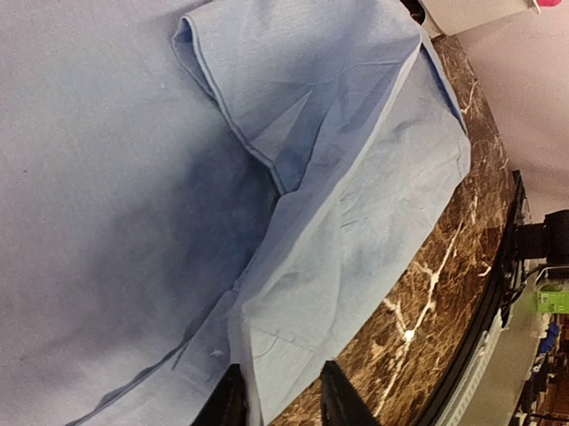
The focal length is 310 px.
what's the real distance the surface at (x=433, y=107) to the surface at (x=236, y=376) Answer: 30 centimeters
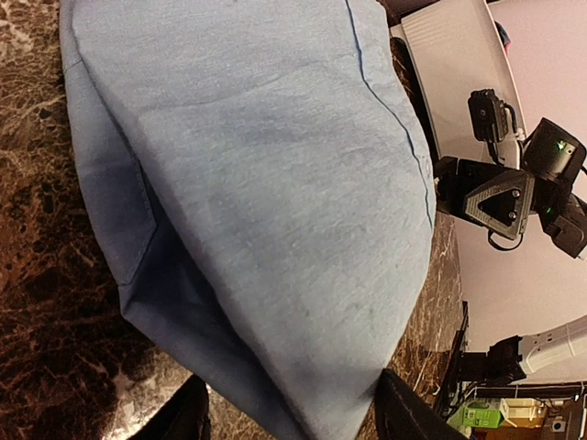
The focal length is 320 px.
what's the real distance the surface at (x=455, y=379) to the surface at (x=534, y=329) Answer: 33 centimeters
